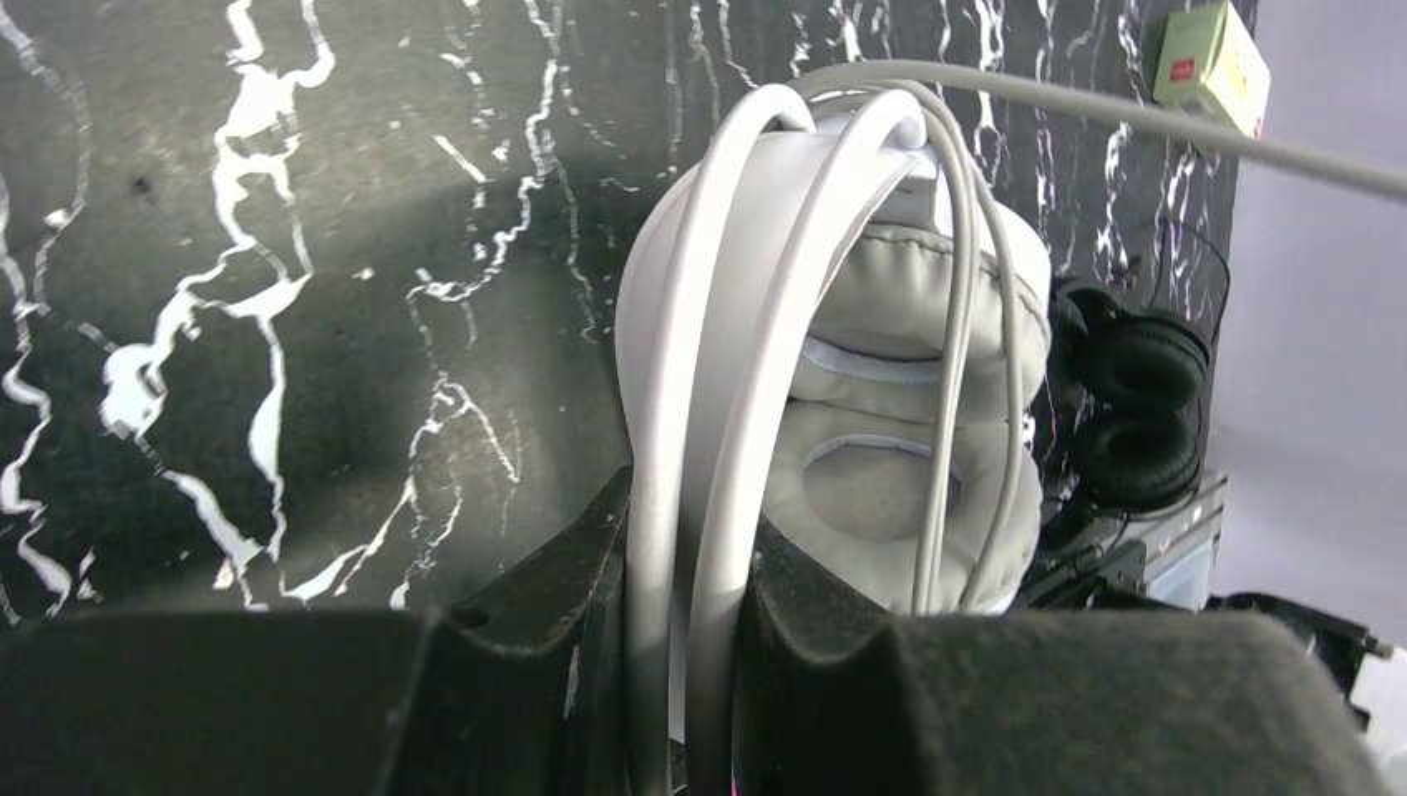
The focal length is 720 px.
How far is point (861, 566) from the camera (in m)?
0.203
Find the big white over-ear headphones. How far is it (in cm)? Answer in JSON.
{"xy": [681, 365], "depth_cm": 9.6}
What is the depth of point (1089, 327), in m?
0.426
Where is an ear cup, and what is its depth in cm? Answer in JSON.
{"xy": [1135, 460], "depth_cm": 43.3}
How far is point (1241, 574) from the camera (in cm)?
67.6
